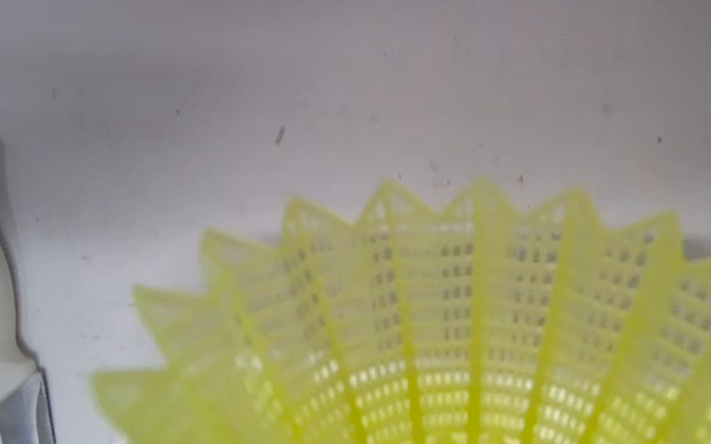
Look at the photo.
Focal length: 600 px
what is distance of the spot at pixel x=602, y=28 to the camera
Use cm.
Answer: About 22.9 centimetres
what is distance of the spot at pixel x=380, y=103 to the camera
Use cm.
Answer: About 25.8 centimetres
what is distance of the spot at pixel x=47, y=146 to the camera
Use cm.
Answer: About 31.5 centimetres
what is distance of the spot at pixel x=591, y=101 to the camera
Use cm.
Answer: About 22.8 centimetres
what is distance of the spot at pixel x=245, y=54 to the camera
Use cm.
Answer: About 28.2 centimetres
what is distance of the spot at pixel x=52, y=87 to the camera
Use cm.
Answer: About 31.6 centimetres
